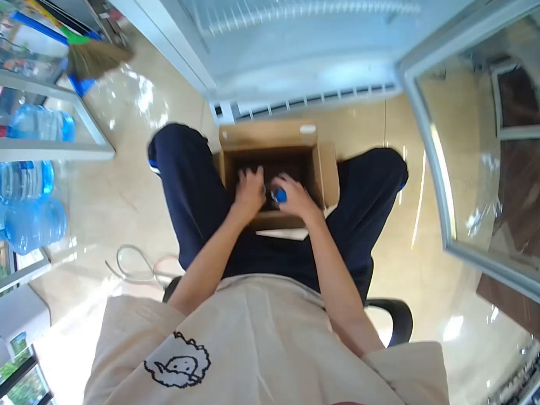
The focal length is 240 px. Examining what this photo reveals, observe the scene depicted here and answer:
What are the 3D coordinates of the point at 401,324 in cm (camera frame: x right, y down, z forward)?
(32.9, 30.1, 47.0)

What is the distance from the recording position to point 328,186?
0.562 m

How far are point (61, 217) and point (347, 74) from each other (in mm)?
1424

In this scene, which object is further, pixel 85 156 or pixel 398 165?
pixel 85 156

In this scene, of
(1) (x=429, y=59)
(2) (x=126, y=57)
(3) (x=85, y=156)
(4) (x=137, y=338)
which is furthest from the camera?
(3) (x=85, y=156)

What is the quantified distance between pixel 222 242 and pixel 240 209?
0.089 meters

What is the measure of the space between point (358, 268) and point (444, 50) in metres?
0.579

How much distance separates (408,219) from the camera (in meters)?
0.952

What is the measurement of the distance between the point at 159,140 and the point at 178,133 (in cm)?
4.8

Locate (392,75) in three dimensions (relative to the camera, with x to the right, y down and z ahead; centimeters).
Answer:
(38.0, -39.0, 58.6)

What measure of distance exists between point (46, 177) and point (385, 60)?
1.629 m

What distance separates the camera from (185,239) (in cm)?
48.6

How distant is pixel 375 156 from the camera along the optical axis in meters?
0.508

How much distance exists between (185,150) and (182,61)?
18.6 cm

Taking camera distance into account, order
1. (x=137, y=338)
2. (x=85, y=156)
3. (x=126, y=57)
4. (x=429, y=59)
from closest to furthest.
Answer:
(x=137, y=338), (x=429, y=59), (x=126, y=57), (x=85, y=156)

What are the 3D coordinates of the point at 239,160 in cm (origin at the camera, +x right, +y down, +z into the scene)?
(-10.9, -15.2, 84.2)

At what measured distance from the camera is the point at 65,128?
0.799m

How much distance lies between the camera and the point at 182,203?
0.459m

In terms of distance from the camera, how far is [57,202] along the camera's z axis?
0.881 metres

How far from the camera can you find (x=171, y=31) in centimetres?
24.7

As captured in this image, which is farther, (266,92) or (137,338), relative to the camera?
(266,92)

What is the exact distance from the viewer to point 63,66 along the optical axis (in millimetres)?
754

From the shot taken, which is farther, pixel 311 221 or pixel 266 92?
pixel 266 92
